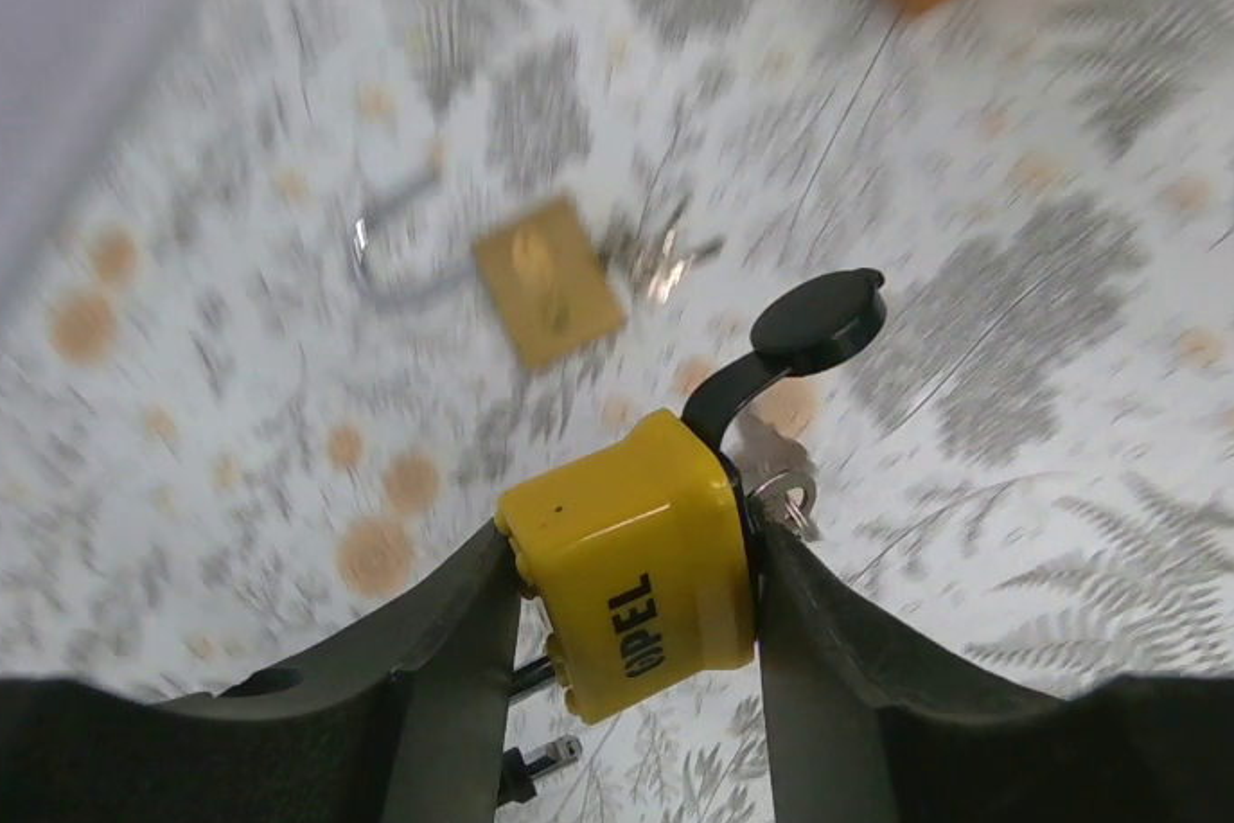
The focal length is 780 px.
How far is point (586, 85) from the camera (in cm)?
35.6
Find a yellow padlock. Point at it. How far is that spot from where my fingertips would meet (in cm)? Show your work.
Where the fingertips would meet: at (640, 532), depth ≈ 14.9 cm
Yellow padlock: at (624, 529), depth ≈ 12.4 cm
Ahead = object depth - fingertip depth = 12.4 - 14.9 = -2.5 cm
Right of the fingertips ≈ -0.2 cm
Down from the fingertips ≈ -0.4 cm
Total distance = √(ahead² + right² + down²) = √((-2.5)² + (-0.2)² + (-0.4)²) = 2.5 cm
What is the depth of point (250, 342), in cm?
38.3
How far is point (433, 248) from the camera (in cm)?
36.7
